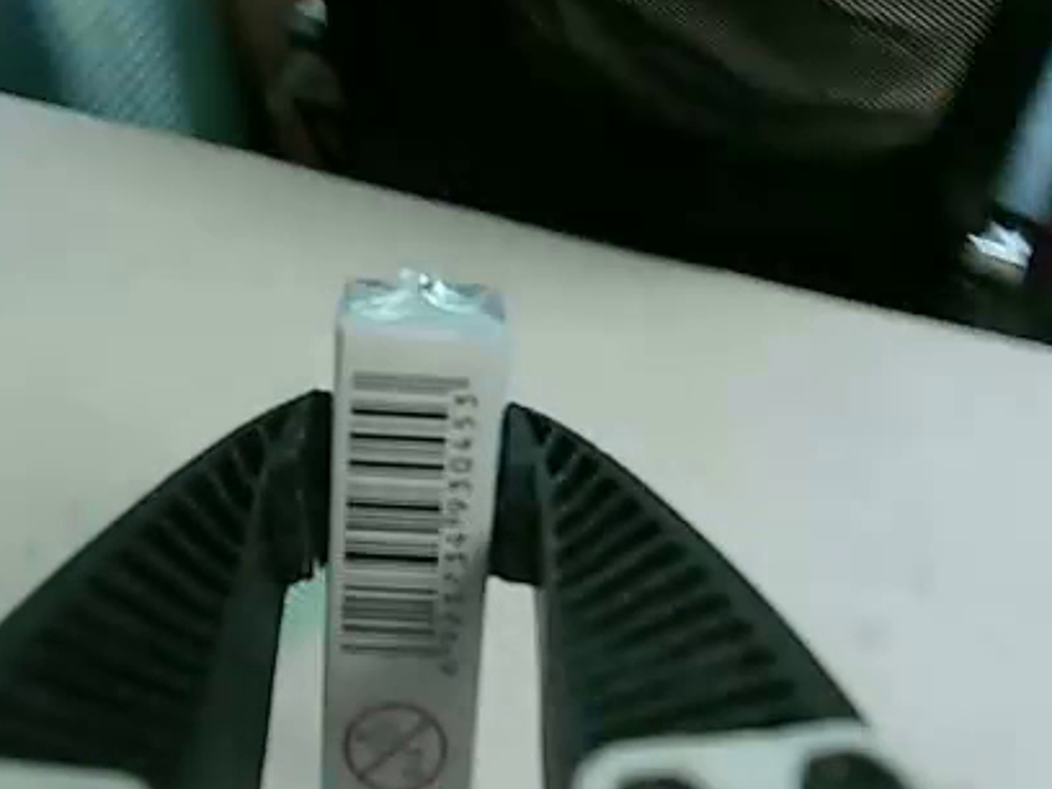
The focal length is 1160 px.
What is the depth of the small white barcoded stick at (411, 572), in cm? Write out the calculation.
Physical size ~ 1.7 cm
Opposite edges: (330, 569), (485, 575)
Size in the image = sqrt((485 - 330)**2 + (575 - 569)**2) = 155 px
Depth = focal length * physical size / size in the image = 1160 * 1.7 / 155 = 12.7 cm
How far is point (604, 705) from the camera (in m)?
0.087
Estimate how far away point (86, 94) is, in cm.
111.5
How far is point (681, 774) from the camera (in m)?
0.077
